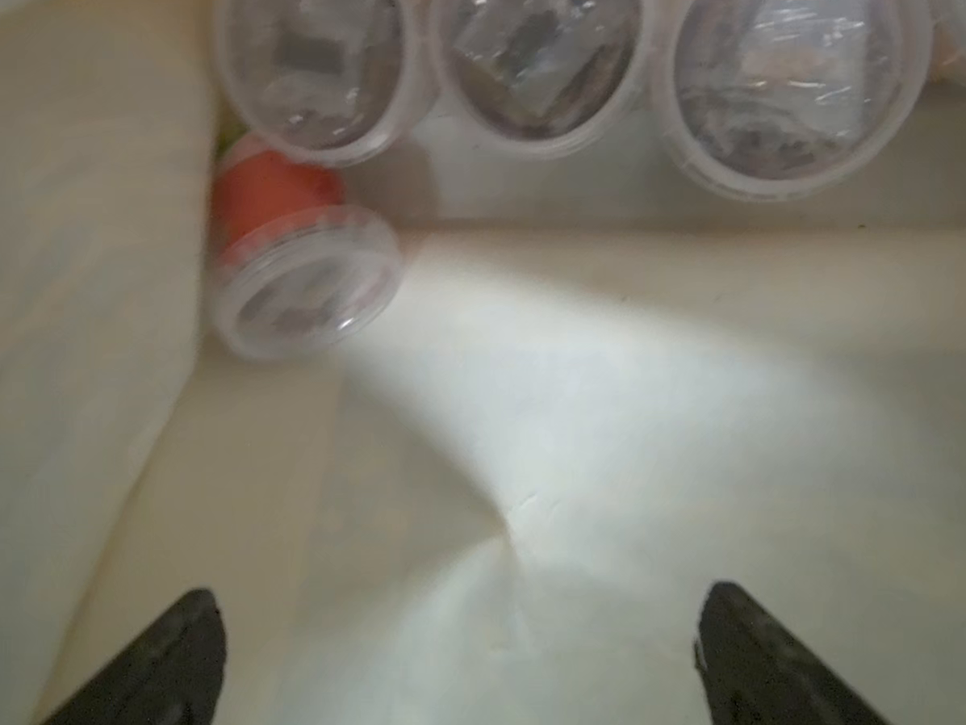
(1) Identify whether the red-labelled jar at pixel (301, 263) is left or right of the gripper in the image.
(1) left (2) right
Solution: (1) left
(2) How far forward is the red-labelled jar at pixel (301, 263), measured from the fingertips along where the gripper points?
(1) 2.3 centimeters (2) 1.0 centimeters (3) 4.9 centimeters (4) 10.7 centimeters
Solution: (4) 10.7 centimeters
